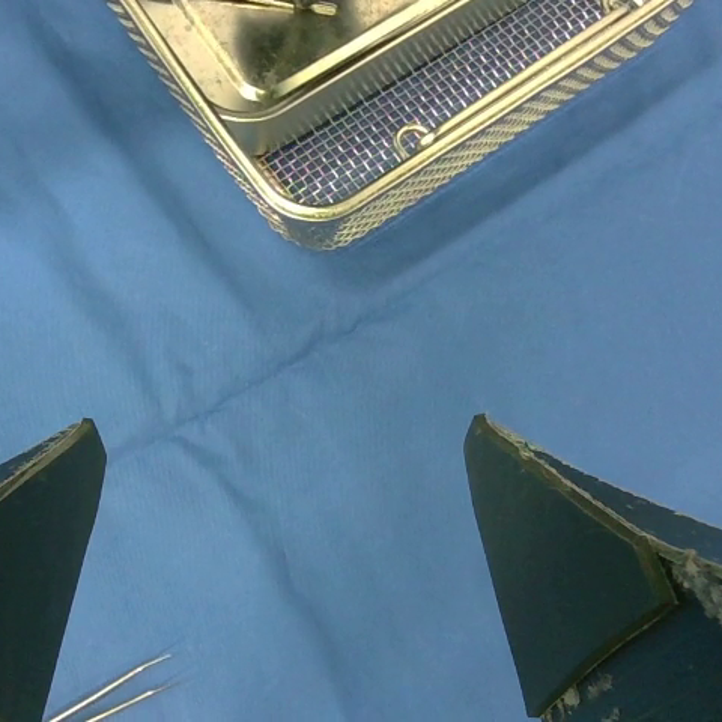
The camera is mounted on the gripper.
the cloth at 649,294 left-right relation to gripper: right
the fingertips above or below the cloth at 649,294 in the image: below
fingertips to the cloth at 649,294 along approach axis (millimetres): 143
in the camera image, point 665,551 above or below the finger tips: below
